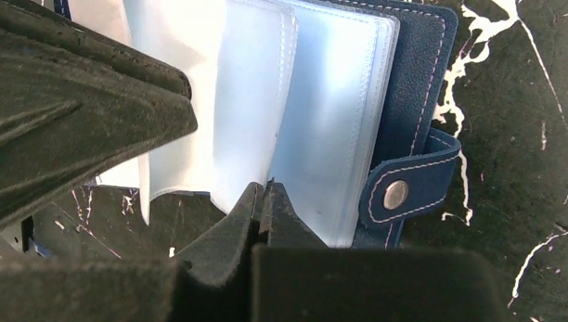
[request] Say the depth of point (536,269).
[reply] approx. 14 centimetres
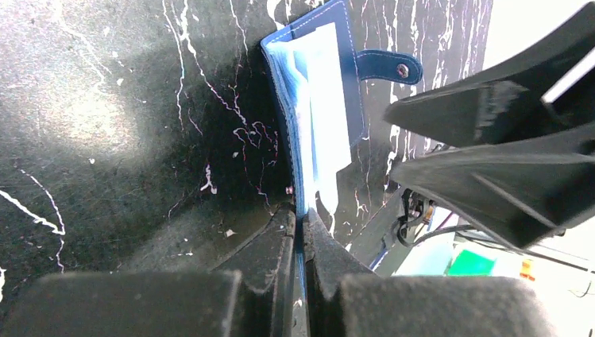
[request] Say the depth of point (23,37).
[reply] approx. 10 centimetres
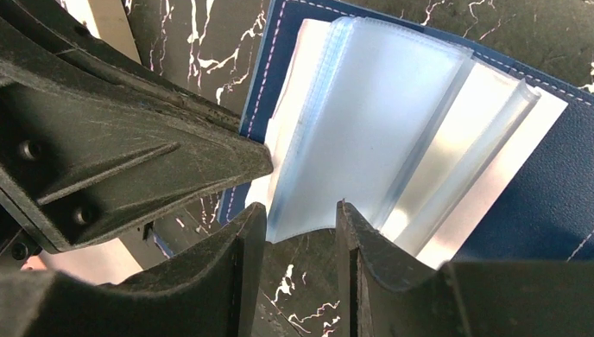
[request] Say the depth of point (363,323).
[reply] approx. 7 centimetres
